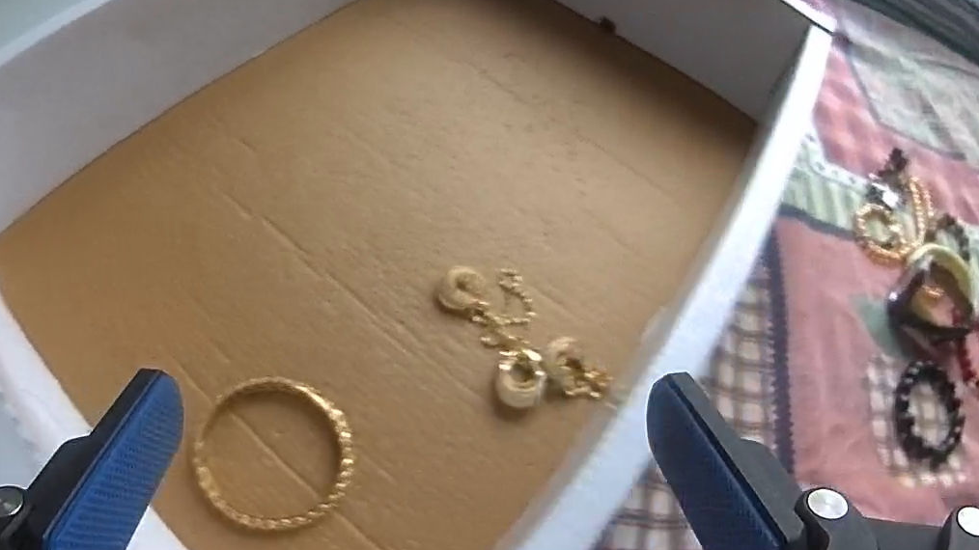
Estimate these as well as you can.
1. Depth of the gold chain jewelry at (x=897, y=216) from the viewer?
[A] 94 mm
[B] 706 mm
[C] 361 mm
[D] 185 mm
[C]
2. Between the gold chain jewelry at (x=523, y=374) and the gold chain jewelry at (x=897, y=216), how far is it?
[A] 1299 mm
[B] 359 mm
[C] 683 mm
[B]
